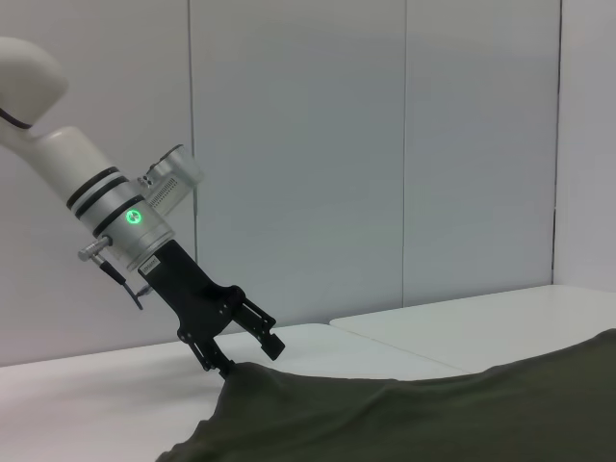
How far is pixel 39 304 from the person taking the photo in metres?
0.739

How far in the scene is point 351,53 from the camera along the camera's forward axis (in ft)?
3.156

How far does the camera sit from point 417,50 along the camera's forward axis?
1032 mm

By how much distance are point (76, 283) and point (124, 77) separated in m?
0.278

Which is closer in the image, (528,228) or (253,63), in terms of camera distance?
(253,63)

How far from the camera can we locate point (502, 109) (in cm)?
115.6

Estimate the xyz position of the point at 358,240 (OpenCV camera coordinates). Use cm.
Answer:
(7.7, 1.4, 100.4)

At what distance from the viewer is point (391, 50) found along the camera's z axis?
1.003 meters

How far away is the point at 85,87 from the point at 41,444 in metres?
0.451

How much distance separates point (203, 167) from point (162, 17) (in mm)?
208

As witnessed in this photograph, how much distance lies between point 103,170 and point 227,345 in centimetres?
33.4

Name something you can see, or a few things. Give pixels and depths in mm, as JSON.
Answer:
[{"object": "pale wall", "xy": [385, 144], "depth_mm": 1016}, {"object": "cloth", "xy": [463, 404], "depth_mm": 560}]

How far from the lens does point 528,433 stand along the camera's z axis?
495mm

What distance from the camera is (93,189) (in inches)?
22.06

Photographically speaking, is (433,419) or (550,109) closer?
(433,419)

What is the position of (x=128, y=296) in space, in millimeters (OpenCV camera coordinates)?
(-252, 88, 798)

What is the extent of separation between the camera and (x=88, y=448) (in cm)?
48.9

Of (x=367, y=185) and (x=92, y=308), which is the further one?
(x=367, y=185)
